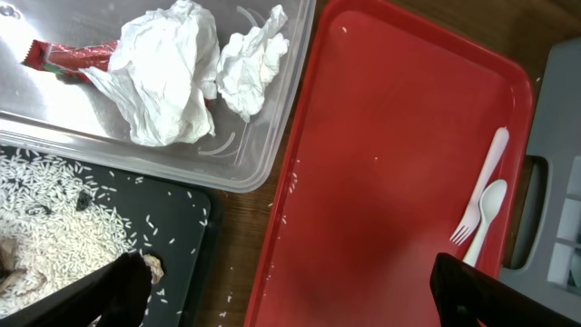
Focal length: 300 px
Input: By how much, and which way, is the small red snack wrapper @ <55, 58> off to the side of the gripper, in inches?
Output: 7.1 left
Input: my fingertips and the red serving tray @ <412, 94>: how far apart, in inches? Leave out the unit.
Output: 11.9
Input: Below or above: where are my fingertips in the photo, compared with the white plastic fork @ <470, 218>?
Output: below
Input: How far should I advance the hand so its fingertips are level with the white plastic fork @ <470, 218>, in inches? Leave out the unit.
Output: 8.5
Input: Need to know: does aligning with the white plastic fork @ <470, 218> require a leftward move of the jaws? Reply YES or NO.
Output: NO
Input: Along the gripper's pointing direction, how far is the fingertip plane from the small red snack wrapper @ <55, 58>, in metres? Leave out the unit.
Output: 0.165
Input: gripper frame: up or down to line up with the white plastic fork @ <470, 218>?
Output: down
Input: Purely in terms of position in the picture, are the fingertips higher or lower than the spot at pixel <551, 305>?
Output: higher
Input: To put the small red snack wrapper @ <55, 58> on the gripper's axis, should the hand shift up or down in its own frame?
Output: up
